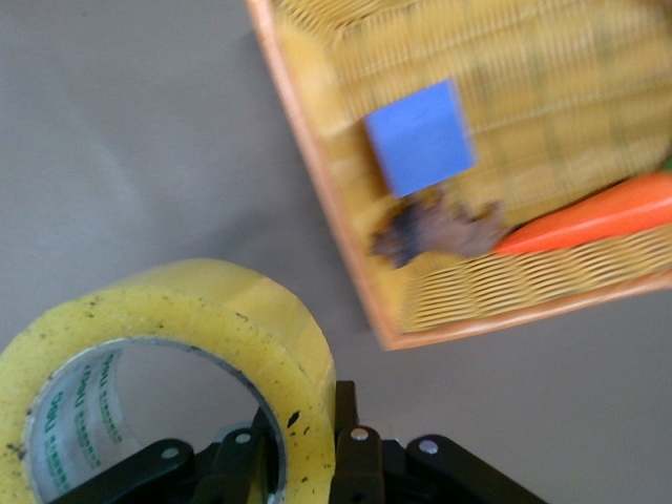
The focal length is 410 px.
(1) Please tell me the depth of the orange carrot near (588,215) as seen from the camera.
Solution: 322 mm
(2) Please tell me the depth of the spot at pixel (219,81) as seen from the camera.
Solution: 338 mm
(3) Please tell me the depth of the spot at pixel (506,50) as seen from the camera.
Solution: 312 mm
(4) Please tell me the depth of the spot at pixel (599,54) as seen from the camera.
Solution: 308 mm
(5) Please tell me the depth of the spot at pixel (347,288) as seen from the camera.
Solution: 389 mm
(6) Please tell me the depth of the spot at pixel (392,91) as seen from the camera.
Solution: 324 mm
